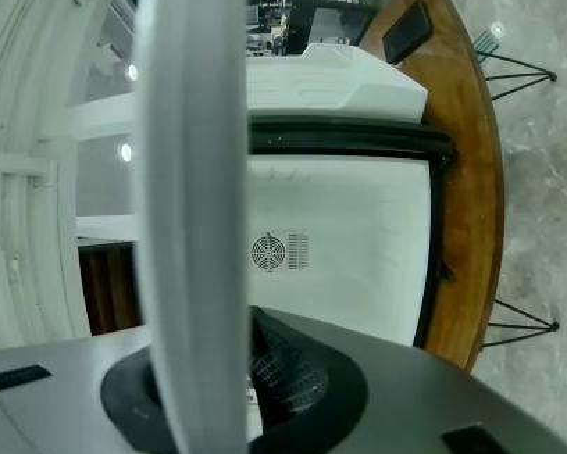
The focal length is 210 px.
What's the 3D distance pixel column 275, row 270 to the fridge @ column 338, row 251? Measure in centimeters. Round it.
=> 16
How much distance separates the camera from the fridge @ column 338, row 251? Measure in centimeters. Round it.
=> 53
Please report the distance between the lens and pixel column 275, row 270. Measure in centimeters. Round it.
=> 52
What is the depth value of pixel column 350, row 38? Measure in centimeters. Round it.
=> 128
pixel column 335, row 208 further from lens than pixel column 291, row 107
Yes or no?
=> yes
